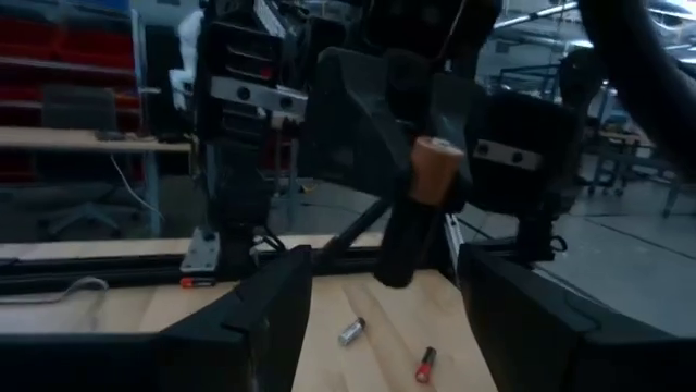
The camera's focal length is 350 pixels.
### Distance of pixel (75,50) relative to the battery at (417,213), in meters? Round it. Return JSON.
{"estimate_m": 4.1}

### What is the distance between the camera and the battery at (417,213), in meters? Round it. Return JSON.
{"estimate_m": 0.1}

### Out of pixel (263,143) and pixel (324,144), which is closer in? Return JSON.
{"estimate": "pixel (324,144)"}

### Need depth of pixel (164,57) from the camera. Measure in meters. Round it. Return JSON.
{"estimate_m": 3.3}

### Estimate the true distance between pixel (263,143) and pixel (164,57). Measure in meters. Round it. Return JSON.
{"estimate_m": 3.8}

### From the camera, how far is pixel (75,50), in meters? Round it. Return JSON.
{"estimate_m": 3.1}

### Checking: how far is pixel (70,52) from my camera right now, in meters? Round it. Return JSON.
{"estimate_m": 3.1}

### Give me the range from the camera to pixel (653,227). Measure in meters. Round it. Return JSON.
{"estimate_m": 4.1}

